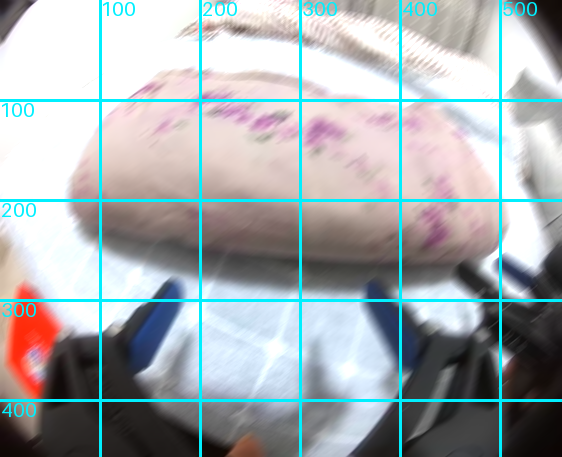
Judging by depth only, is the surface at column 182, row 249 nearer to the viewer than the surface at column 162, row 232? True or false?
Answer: False.
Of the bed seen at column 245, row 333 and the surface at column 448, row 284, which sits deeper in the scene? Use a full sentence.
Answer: Of the bed seen at column 245, row 333 and the surface at column 448, row 284, the camera is farther from the surface at column 448, row 284.
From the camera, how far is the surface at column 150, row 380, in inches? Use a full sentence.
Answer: The depth at the surface at column 150, row 380 is 5.2 inches.
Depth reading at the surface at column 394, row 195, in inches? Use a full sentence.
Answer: The depth at the surface at column 394, row 195 is 5.9 inches.
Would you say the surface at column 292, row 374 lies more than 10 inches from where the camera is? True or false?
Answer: False.
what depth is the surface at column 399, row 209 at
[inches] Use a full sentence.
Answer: The surface at column 399, row 209 appears at a camera distance of 5.8 inches.
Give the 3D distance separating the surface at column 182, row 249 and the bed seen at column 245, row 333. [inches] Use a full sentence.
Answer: As the crow flies, the surface at column 182, row 249 to the bed seen at column 245, row 333 is 4.0 inches.
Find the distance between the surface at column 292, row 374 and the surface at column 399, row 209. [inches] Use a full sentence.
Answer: The distance separating the surface at column 292, row 374 and the surface at column 399, row 209 is roughly 6.3 inches.
